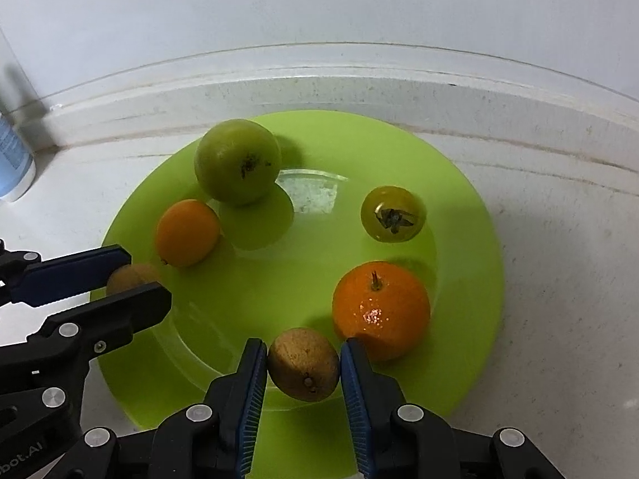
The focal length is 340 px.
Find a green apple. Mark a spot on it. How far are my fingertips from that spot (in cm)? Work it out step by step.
Where the fingertips would meet: at (306, 349), depth ≈ 12.9 cm
Green apple: at (237, 159), depth ≈ 17.5 cm
Ahead = object depth - fingertip depth = 17.5 - 12.9 = 4.6 cm
Right of the fingertips ≈ -3.6 cm
Down from the fingertips ≈ -8.7 cm
Distance = √(ahead² + right² + down²) = √(4.6² + (-3.6)² + (-8.7)²) = 10.5 cm
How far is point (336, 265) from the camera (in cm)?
17.8
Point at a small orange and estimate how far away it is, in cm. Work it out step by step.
Location: (380, 303)
Opposite edges: (341, 279), (421, 339)
Span in pixels = √((421 - 341)² + (339 - 279)²) = 100 px
Physical span ≈ 4.1 cm
Distance = focal length · physical span / span in pixels = 340 · 4.1 / 100 = 13.9 cm
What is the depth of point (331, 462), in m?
0.115
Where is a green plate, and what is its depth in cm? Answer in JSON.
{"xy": [271, 273], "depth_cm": 18.1}
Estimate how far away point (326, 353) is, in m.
0.116
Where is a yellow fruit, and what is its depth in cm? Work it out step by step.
Location: (303, 361)
Opposite edges: (303, 327), (303, 400)
Span in pixels = 400 - 327 = 73 px
Physical span ≈ 2.6 cm
Distance = focal length · physical span / span in pixels = 340 · 2.6 / 73 = 12.1 cm
